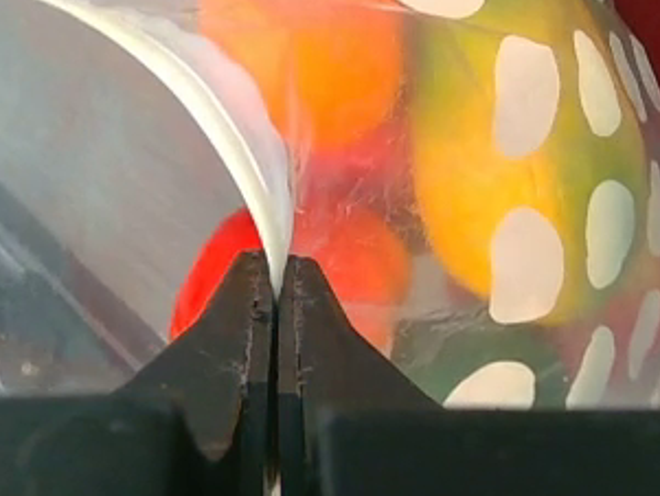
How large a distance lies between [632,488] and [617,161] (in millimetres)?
206

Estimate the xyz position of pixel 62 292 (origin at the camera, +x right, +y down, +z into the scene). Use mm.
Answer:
(-76, 12, 242)

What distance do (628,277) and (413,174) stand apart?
89mm

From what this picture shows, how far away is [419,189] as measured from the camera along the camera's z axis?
17.9 centimetres

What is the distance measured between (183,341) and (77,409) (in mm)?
64

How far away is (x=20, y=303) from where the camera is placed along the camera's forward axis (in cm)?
23.9

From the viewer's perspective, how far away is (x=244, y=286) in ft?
0.399

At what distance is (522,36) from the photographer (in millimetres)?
209

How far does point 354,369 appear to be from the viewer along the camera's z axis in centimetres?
9.2

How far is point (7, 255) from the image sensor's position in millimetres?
239

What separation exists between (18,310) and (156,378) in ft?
0.538

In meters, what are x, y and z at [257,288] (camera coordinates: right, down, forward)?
(-0.010, 0.005, 0.121)

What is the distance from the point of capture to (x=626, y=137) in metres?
0.233

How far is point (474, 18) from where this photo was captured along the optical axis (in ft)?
0.663

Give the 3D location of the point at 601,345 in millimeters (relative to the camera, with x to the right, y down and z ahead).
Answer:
(72, 25, 233)

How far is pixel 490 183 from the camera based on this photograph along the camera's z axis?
0.192 m
